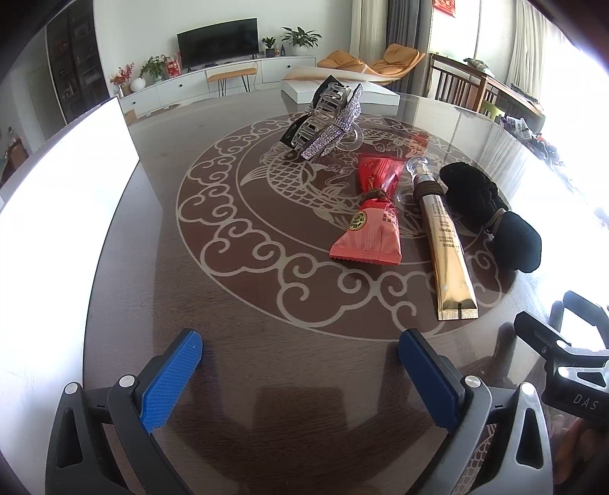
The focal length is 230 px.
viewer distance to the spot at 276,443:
0.085 m
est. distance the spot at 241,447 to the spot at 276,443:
0.017 m
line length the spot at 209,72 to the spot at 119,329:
2.831 m
